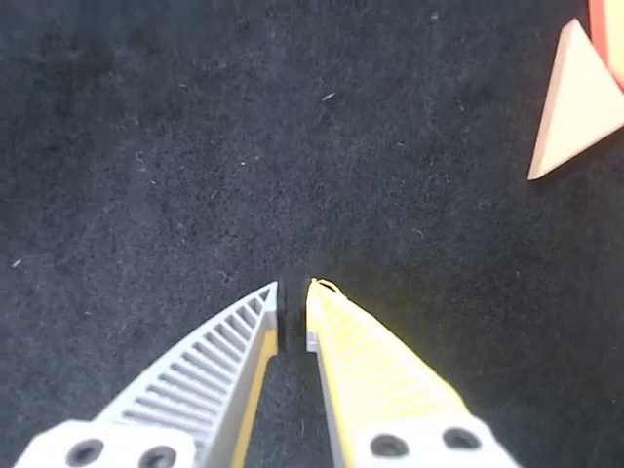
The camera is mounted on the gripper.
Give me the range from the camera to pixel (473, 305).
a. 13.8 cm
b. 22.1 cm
a
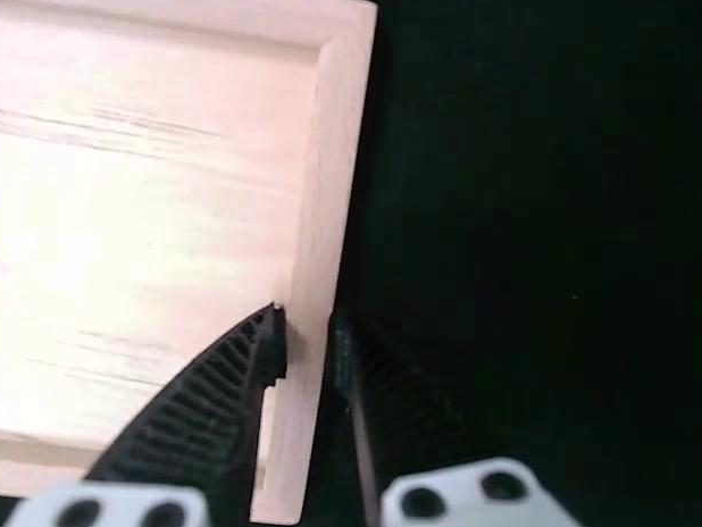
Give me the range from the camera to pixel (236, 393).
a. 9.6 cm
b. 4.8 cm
a
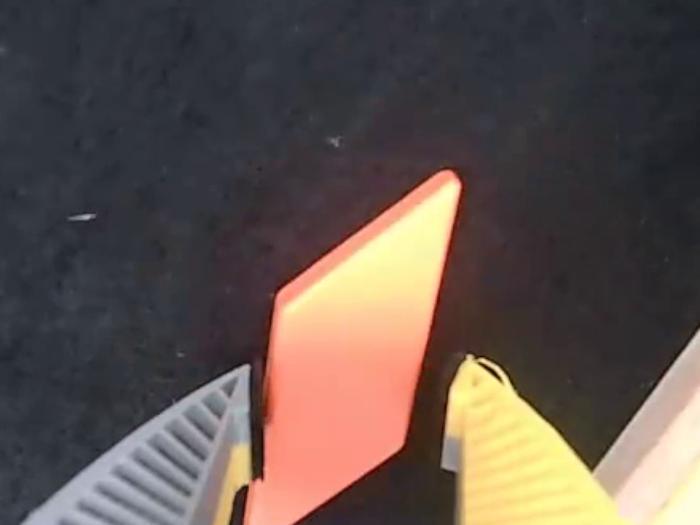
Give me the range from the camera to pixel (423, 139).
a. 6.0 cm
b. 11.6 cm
b
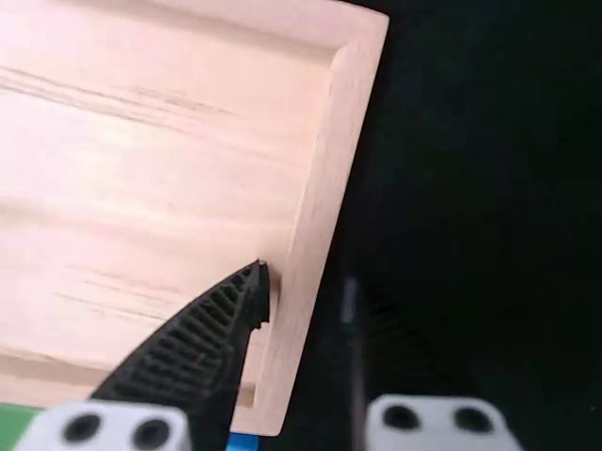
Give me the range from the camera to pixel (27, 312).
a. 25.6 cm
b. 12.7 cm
b
